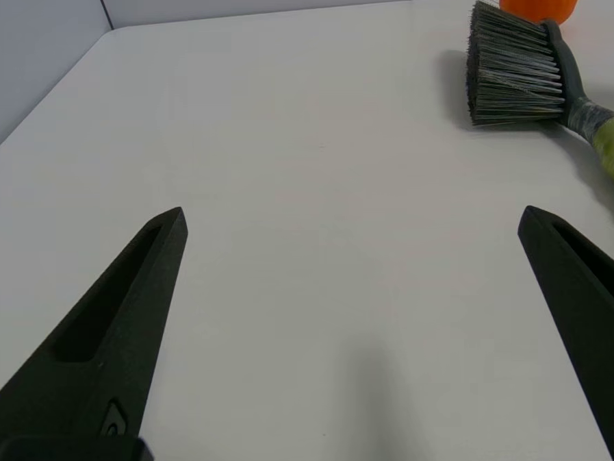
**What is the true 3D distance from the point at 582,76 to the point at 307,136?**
The straight-line distance between the point at 582,76 and the point at 307,136 is 25.5 centimetres.

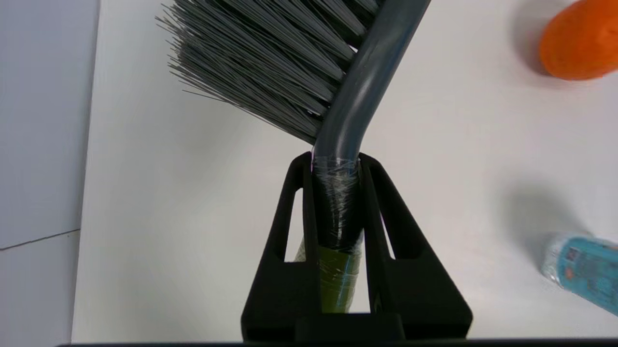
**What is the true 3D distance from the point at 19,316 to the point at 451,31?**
The straight-line distance between the point at 19,316 and the point at 451,31 is 54.2 centimetres.

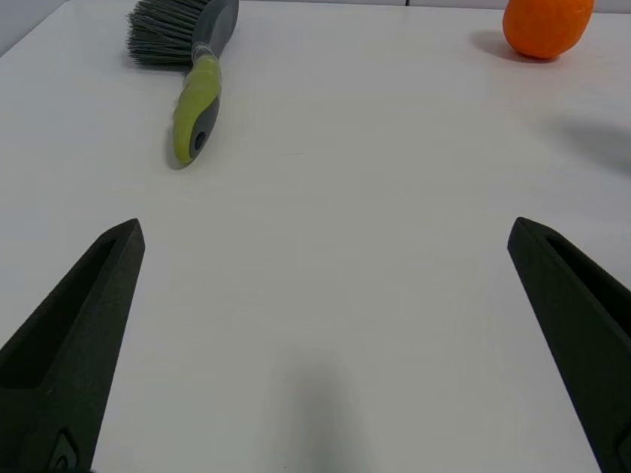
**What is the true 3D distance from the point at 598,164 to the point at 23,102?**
The straight-line distance between the point at 598,164 and the point at 23,102 is 44.3 centimetres.

